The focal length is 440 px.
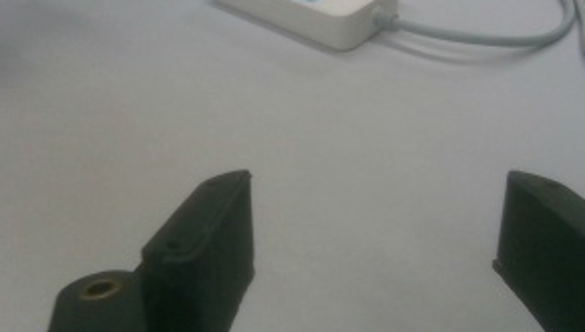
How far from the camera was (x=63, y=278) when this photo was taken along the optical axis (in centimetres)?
21.8

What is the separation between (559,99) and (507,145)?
5.7 centimetres

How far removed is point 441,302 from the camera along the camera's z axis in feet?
0.591

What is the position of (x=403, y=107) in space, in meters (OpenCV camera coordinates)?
(0.070, -0.037, 0.269)

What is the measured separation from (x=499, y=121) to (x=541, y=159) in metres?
0.036

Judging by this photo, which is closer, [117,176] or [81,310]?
[81,310]

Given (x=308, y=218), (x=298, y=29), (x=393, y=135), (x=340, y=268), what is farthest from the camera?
(x=298, y=29)

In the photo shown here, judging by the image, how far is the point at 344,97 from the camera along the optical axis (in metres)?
0.283

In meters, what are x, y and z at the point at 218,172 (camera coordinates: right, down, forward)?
(-0.041, 0.003, 0.253)

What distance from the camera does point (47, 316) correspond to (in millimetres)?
205

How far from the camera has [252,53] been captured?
1.095ft

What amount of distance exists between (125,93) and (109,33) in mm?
96

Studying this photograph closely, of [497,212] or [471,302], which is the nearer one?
[471,302]

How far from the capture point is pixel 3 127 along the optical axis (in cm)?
30.8

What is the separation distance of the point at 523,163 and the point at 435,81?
0.086 metres

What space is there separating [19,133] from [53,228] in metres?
0.096

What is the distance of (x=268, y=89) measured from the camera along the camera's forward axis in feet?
0.983

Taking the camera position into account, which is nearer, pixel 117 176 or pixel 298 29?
pixel 117 176

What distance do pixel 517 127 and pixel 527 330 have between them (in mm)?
124

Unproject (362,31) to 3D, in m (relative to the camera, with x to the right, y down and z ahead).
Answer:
(0.052, -0.098, 0.316)

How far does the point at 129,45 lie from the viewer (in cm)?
36.5

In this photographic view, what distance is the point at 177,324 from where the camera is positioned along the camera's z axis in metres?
0.071

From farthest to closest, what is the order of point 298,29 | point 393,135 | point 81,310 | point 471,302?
1. point 298,29
2. point 393,135
3. point 471,302
4. point 81,310
